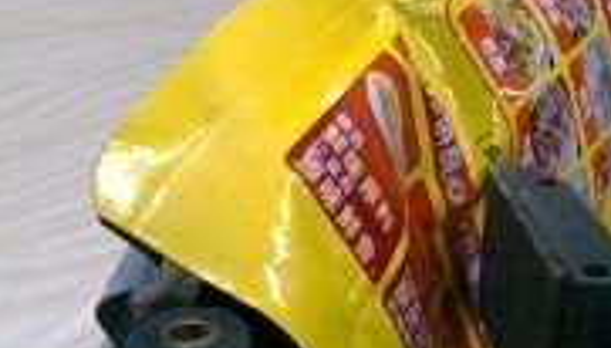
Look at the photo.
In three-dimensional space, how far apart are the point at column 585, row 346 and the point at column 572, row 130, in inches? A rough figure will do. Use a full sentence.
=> The vector from the point at column 585, row 346 to the point at column 572, row 130 has a length of 3 in.
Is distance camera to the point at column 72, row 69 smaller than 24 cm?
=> no
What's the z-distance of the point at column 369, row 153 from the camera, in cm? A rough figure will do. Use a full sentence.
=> In this image, the depth of the point at column 369, row 153 is roughly 10 cm.
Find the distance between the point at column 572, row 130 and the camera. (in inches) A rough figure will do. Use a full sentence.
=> The camera is separated from the point at column 572, row 130 by 5 in.
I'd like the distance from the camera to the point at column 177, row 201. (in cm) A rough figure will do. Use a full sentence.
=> Along the camera's viewing axis, the point at column 177, row 201 is 8 cm out.
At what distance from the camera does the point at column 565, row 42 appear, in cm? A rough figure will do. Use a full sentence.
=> Seen from the camera, the point at column 565, row 42 lies at a depth of 13 cm.
